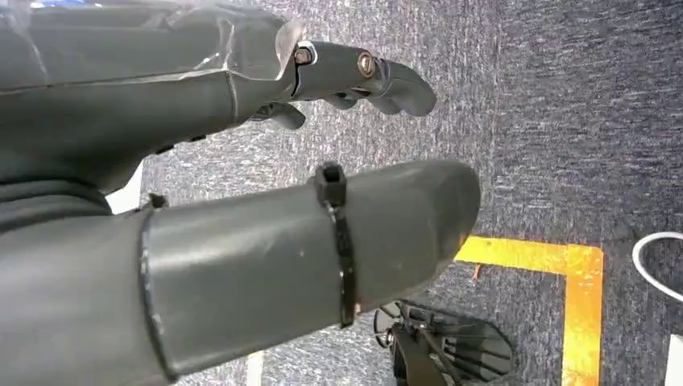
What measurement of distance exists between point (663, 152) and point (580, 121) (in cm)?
11.2

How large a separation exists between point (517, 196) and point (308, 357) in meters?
0.570

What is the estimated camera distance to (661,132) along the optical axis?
1.589 feet

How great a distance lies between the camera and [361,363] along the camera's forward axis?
0.719 m

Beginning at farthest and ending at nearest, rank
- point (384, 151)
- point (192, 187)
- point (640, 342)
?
point (192, 187) → point (384, 151) → point (640, 342)

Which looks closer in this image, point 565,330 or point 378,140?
point 565,330

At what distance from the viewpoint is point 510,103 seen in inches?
23.09

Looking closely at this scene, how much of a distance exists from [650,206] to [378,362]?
535 millimetres

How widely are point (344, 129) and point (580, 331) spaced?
1.836 ft

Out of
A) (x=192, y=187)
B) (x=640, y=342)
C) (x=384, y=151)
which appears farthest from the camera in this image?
(x=192, y=187)

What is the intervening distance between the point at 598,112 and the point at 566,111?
0.140ft

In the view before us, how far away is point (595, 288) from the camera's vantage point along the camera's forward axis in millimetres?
514

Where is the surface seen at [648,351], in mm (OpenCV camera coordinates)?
(424, 222, 481)

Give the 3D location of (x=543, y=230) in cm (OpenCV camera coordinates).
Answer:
(31.6, 5.7, 55.3)

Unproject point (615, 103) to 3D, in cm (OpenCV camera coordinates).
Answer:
(40.3, -13.8, 51.2)

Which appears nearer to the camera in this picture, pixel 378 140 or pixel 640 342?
pixel 640 342

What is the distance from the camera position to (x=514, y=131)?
22.91 inches

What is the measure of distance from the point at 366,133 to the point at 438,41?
224mm

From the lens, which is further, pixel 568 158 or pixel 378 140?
pixel 378 140

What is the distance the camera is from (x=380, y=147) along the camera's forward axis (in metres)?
0.712

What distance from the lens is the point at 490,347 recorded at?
1.888 ft

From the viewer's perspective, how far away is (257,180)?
2.941ft

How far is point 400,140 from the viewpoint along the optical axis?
689 mm
